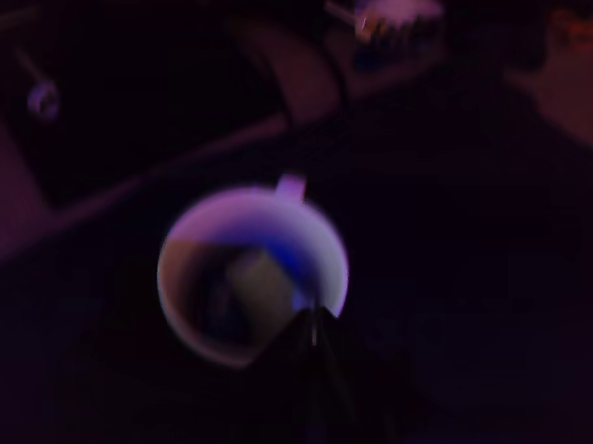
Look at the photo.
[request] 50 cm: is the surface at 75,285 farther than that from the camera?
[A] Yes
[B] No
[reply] B
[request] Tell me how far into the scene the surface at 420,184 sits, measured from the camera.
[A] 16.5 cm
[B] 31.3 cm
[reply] B
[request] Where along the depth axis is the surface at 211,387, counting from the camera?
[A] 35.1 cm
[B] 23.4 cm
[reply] B
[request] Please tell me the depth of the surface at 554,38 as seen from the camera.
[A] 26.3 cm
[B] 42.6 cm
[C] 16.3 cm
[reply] B
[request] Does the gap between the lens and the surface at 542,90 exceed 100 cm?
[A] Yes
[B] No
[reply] B
